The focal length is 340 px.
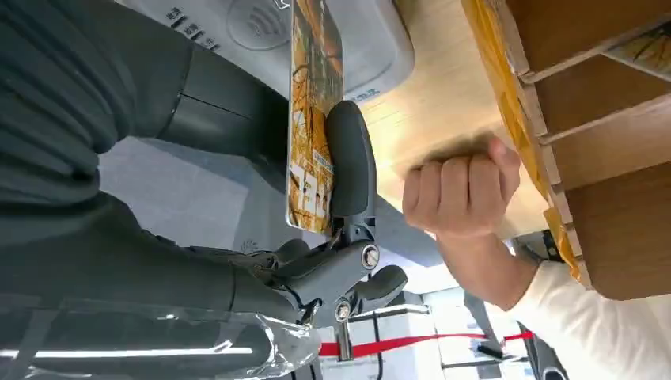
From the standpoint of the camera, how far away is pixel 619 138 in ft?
0.568

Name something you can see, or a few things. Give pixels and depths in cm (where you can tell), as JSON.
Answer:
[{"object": "orange patterned card", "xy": [312, 118]}, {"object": "white sensor", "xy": [365, 39], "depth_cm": 15.2}]

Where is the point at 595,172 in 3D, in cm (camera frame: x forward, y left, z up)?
(18.7, -14.3, 1.1)

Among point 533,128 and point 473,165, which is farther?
point 473,165

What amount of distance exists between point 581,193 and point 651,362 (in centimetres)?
49.4

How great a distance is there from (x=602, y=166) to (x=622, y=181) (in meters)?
0.014

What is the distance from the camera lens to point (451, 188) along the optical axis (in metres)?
0.296

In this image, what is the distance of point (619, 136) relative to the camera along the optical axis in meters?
0.172

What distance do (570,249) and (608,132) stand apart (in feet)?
0.207

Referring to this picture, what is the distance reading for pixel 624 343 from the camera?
495 millimetres

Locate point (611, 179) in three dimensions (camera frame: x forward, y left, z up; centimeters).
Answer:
(18.8, -15.3, 0.7)

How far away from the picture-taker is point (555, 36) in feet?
0.347

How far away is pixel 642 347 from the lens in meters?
0.494

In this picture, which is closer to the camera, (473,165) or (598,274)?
(598,274)

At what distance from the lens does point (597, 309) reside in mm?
501

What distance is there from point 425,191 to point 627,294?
0.164m

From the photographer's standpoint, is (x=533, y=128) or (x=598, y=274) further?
(x=598, y=274)

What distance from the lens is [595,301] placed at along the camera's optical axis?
0.503 m
